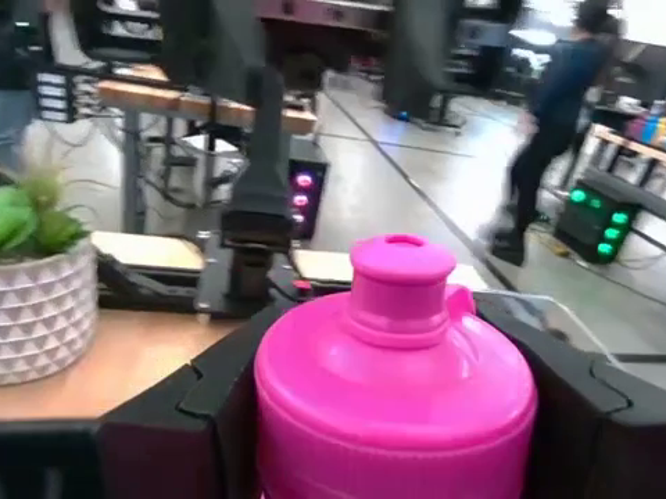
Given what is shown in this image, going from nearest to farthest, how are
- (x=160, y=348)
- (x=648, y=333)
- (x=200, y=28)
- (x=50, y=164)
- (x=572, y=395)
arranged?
(x=572, y=395), (x=200, y=28), (x=50, y=164), (x=160, y=348), (x=648, y=333)

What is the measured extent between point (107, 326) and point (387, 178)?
11.678 ft

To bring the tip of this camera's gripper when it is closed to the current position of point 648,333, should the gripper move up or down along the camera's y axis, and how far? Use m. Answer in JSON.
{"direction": "down", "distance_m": 0.441}

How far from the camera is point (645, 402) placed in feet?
0.199

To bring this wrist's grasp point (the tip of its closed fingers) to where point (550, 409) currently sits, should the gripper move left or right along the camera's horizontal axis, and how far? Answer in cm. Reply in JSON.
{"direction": "right", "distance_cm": 2.3}

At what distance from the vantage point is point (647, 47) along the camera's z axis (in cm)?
330.9

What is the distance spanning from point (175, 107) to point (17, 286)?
4.426 feet

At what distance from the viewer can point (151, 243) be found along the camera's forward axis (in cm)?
66.1

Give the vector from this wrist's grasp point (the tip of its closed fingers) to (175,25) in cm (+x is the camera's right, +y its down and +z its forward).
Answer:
(-7.4, -10.7, 6.9)

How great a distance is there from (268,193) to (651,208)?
3.283 metres

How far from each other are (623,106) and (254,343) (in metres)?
4.235

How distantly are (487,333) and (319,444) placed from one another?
3.7 cm

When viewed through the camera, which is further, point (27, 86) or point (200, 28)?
point (27, 86)

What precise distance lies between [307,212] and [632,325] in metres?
1.922

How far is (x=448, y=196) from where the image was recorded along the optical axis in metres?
3.807

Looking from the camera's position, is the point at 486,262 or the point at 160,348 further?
the point at 486,262

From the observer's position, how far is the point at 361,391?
0.221 ft

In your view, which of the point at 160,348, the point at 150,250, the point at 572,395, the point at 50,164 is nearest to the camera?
the point at 572,395

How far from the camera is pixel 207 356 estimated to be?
77 millimetres

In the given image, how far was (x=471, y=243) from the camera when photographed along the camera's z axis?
301.8cm

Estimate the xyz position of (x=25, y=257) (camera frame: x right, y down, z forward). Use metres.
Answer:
(-0.259, 0.006, 0.380)

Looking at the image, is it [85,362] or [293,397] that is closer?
[293,397]

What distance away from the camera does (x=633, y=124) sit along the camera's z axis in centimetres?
318.6

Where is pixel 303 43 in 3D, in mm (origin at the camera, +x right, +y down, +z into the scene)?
(-12, -84, 183)

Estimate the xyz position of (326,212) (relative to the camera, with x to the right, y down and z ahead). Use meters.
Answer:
(-0.042, -0.247, 3.012)

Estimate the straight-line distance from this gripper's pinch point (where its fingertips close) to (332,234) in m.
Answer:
2.635

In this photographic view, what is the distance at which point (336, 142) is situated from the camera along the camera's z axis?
4598mm
